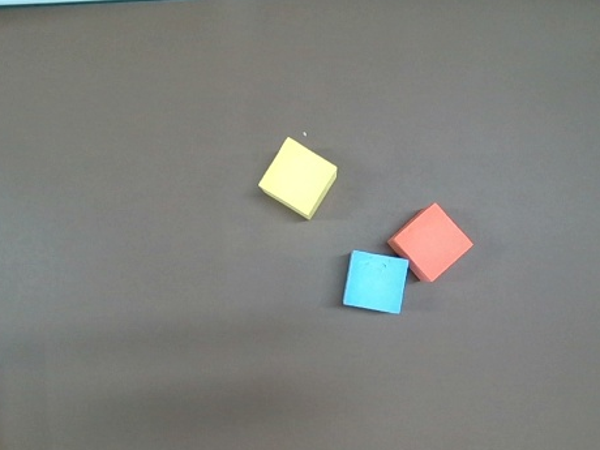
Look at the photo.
**Would a person carrying the orange cube at column 431, row 241 over to the yellow cube at column 296, row 178 have to move it toward the right or the left side of the photo?**
Left

**Given a maximum jaw aperture of 3.7 centimetres, is the yellow cube at column 296, row 178 narrow enough to be grasped between the jaws?**
No

**Starting from the yellow cube at column 296, row 178, which way in the image do you go to reach the light blue cube at column 373, row 282: up or down?**
Down

**Would the gripper, opening to 4 centimetres, be wide enough for the light blue cube at column 373, row 282?**
No

